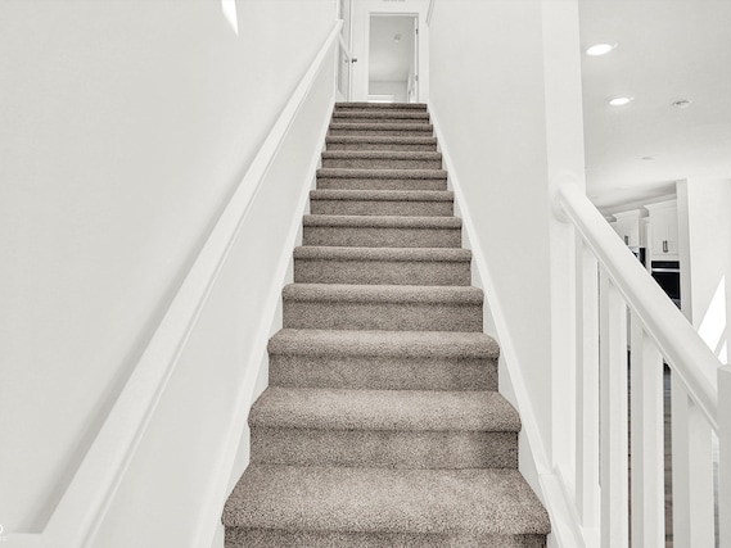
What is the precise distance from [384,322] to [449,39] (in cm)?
201

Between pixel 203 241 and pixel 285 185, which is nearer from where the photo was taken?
pixel 203 241

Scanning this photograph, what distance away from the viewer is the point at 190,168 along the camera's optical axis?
94cm

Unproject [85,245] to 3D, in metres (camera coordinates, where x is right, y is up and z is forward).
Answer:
(-0.39, 0.04, 0.63)

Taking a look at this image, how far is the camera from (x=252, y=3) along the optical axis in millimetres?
1368

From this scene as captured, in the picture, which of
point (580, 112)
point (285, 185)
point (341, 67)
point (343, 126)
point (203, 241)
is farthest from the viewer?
point (341, 67)

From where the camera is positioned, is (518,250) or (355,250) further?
(355,250)

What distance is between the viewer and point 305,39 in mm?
2193

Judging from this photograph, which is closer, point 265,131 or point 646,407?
point 646,407

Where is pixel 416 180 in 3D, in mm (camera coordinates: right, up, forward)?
(324, 587, 2736)

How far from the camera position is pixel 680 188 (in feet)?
19.6

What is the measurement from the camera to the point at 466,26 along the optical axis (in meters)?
2.22

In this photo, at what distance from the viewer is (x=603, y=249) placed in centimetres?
93

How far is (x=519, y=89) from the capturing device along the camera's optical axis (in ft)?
4.58

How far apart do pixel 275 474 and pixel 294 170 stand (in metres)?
1.35

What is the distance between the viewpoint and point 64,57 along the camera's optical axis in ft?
1.92

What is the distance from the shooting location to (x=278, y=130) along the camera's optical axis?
1335 mm

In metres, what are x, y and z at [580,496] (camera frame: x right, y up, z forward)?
(0.49, -0.51, 0.99)

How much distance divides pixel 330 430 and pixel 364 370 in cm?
28

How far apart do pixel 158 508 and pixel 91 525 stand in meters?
0.34

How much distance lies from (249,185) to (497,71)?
1130 mm

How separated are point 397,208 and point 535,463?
1.57 m

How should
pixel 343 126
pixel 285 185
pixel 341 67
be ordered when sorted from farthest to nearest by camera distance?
pixel 341 67, pixel 343 126, pixel 285 185
